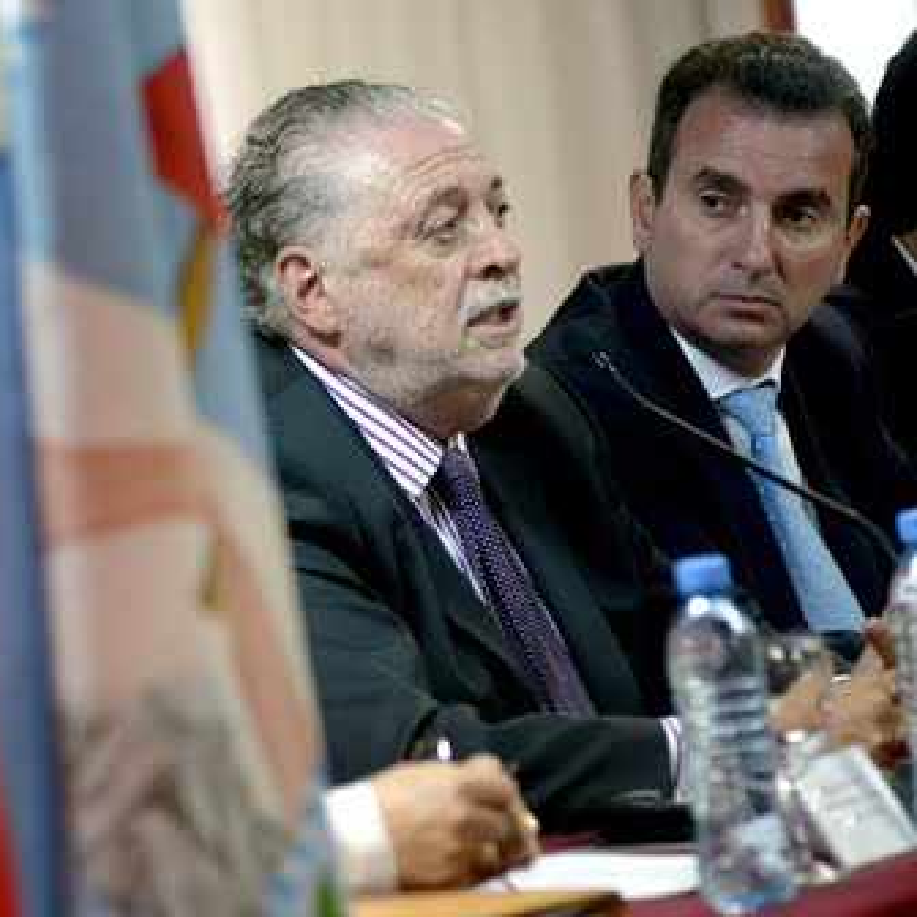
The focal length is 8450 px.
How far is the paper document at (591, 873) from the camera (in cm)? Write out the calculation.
Opposite edges: (488, 883), (698, 882)
True size ≈ 12.7 cm
Apparent size = √((698 − 488)² + (883 − 882)²) = 210 px
Depth = focal length × true size / apparent size = 8450 × 12.7 / 210 = 511.0 cm
